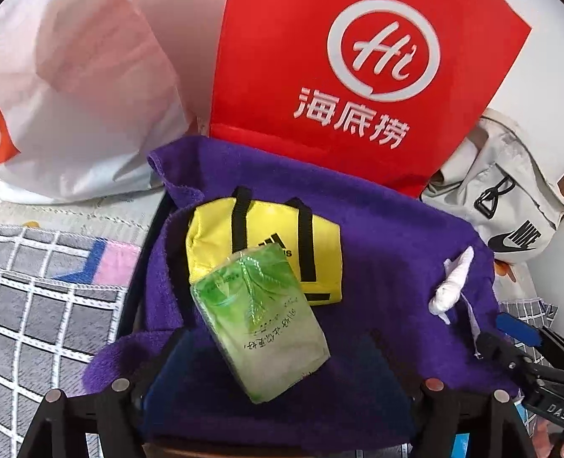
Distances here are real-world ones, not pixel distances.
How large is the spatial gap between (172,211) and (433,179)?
286mm

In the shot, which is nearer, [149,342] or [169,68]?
[149,342]

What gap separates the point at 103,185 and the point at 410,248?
283mm

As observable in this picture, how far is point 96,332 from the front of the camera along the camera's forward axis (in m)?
0.127

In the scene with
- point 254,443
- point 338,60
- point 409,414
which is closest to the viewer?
point 409,414

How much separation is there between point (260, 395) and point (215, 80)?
0.213 metres

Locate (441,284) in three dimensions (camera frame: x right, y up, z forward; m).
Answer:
(0.144, -0.045, 0.197)

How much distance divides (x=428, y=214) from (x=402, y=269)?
7.3cm

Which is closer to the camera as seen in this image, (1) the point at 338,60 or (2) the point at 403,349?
(1) the point at 338,60

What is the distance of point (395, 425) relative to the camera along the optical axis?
0.197 ft

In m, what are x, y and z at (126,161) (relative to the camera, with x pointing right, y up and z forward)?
(-0.115, 0.054, 0.165)

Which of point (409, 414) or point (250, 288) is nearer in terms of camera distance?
point (409, 414)

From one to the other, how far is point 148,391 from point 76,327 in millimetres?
115

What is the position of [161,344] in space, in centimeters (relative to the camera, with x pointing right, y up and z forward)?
(-6.7, -6.2, 12.1)

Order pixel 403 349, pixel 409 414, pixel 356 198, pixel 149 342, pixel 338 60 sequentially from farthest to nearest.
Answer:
pixel 356 198 > pixel 403 349 > pixel 338 60 > pixel 149 342 > pixel 409 414

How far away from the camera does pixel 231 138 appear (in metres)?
0.213

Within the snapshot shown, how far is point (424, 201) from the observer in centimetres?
30.9

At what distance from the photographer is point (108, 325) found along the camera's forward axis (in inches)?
5.21

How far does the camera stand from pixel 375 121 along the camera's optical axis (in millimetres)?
190

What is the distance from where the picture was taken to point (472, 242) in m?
0.246

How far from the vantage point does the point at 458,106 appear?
6.51 inches

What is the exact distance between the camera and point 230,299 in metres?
0.124

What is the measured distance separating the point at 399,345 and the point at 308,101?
0.204 m
